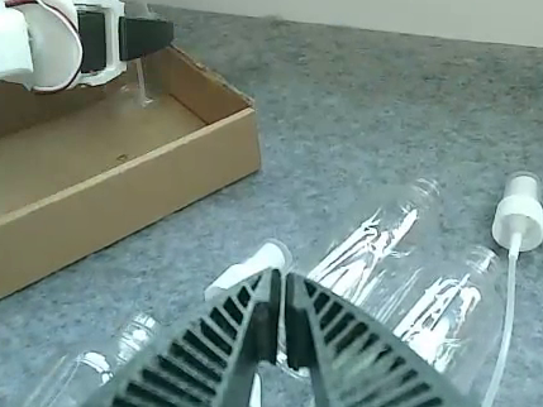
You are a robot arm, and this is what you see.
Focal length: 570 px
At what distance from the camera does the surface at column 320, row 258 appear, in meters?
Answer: about 0.275 m
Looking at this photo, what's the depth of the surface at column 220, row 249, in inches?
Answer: about 11.3 in
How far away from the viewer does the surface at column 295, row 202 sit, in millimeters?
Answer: about 308 mm
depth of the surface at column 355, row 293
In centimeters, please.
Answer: about 25.7 cm
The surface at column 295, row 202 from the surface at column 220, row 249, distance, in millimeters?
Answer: about 49 mm
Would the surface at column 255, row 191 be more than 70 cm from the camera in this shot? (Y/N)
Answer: N
